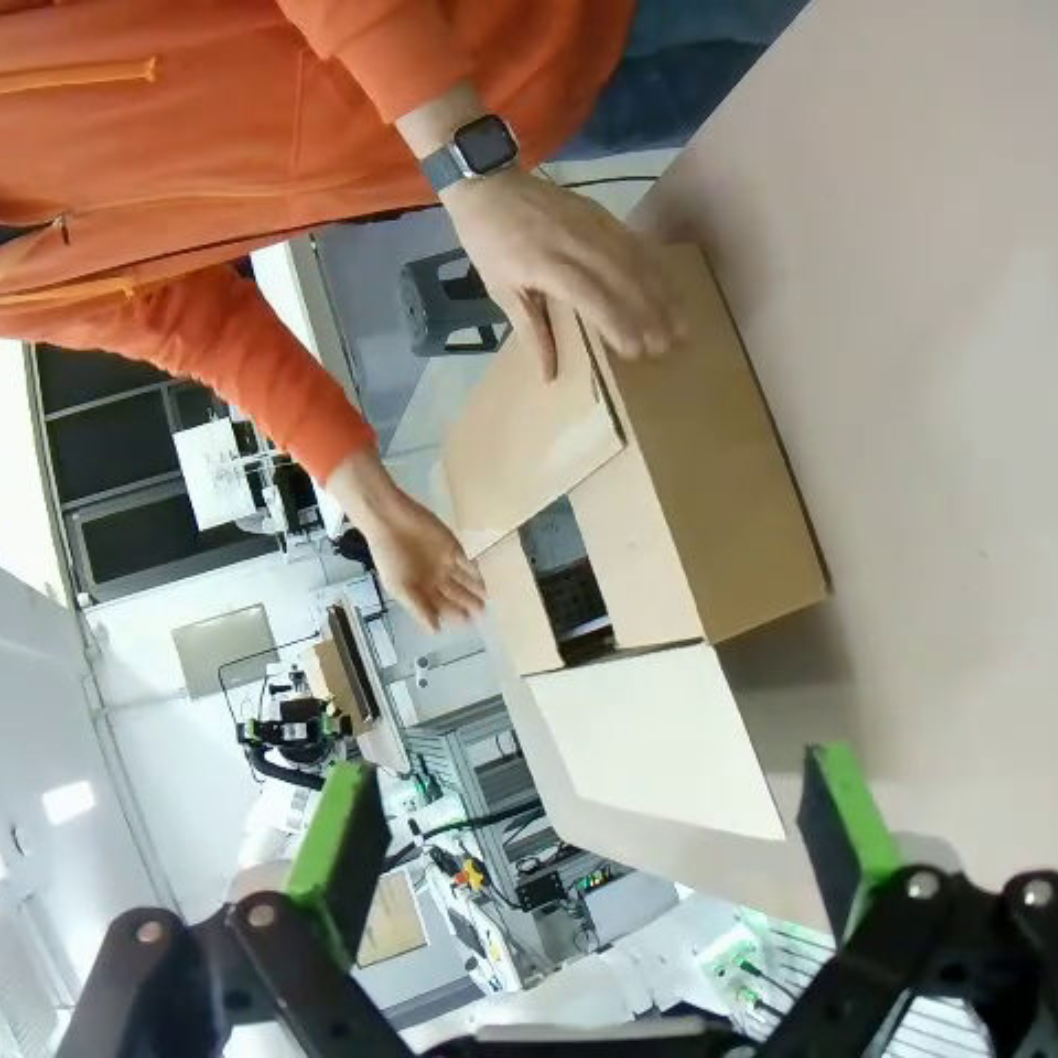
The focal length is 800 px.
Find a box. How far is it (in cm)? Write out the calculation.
Position in the image: (631, 519)
Endpoints: (553, 326), (761, 836)
Span in the image = √((761 - 553)² + (836 - 326)²) = 551 px
Actual span ≈ 34.8 cm
Distance from the camera = focal length · actual span / span in the image = 800 · 34.8 / 551 = 50.5 cm
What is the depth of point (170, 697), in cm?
531.3
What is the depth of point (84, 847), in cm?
382.0
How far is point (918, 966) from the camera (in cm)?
8.5
